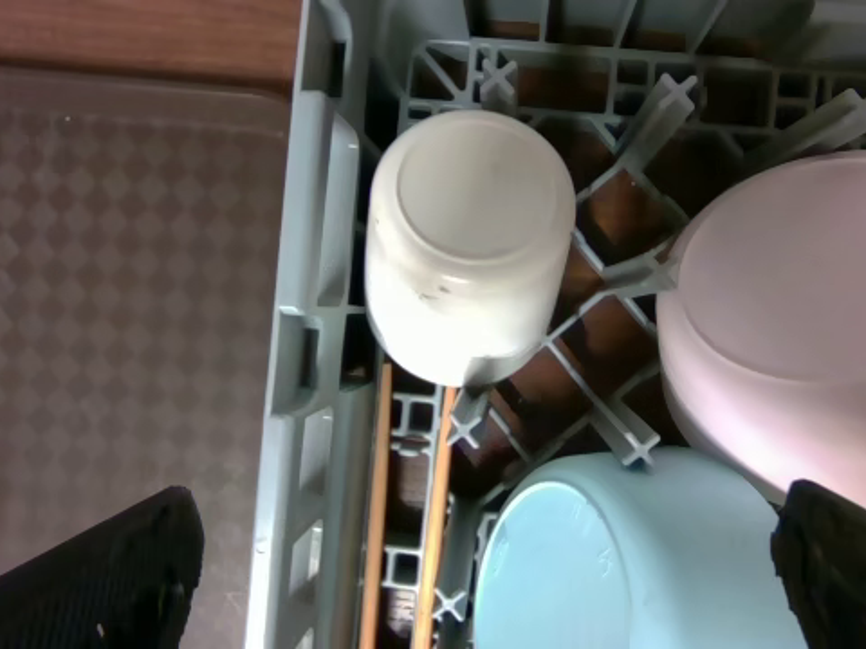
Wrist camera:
**Question:** the 3d offset from hand to the light blue bowl at (x=628, y=559) in hand frame
Round it. Reply in plain English.
**Answer:** 4 centimetres to the right, 5 centimetres down and 4 centimetres forward in the gripper frame.

**Question:** Which side of the fingers is the whitish bowl at (x=863, y=325) on, and how far over? Round it. Reply in plain English.
**Answer:** Looks like 10 centimetres to the right.

**Question:** For the TCP to reach the white cup at (x=469, y=244), what translation is needed in the TCP frame? Round it. Reply in plain English.
**Answer:** It's 0 centimetres to the left, 2 centimetres up and 8 centimetres forward.

**Question:** For the next grasp on the chopsticks at (x=439, y=505), shift left or shift right? Reply in plain English.
**Answer:** Pretty sure it's left.

**Question:** Looking at this photo, what's the depth of the chopsticks at (x=439, y=505)? Round it. Reply in plain English.
**Answer:** Its depth is about 25 centimetres.

**Question:** How far ahead of the fingertips is the whitish bowl at (x=863, y=325), measured along the gripper's pointing direction? Round it. Reply in plain English.
**Answer:** 7 centimetres in the pointing direction.

